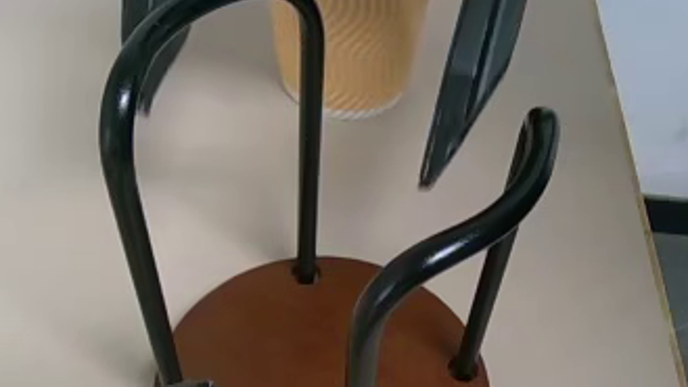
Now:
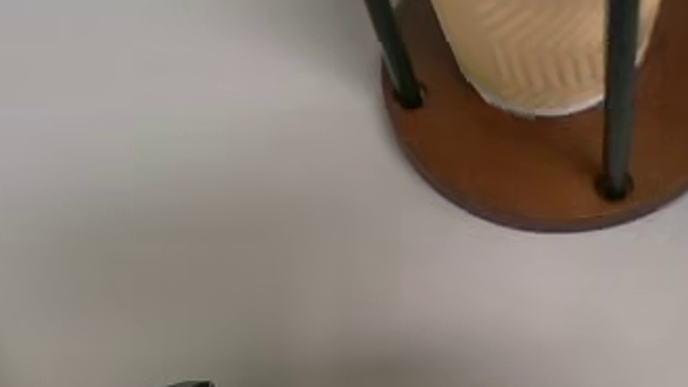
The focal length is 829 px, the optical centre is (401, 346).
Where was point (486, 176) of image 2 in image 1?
out of view
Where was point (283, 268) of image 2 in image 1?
out of view
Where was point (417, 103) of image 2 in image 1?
out of view
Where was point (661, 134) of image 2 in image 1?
out of view
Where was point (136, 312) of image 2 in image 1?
out of view
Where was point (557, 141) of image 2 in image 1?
out of view
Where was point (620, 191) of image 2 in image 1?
out of view
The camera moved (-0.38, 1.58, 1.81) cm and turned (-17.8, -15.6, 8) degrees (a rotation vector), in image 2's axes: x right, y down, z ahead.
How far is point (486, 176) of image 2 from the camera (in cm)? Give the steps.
Same point in image 1: out of view, so can't triangulate
Depth by eye ≈ 23.3 cm
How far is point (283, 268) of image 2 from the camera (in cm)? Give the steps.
Same point in image 1: out of view, so can't triangulate
Depth by eye ≈ 24.8 cm
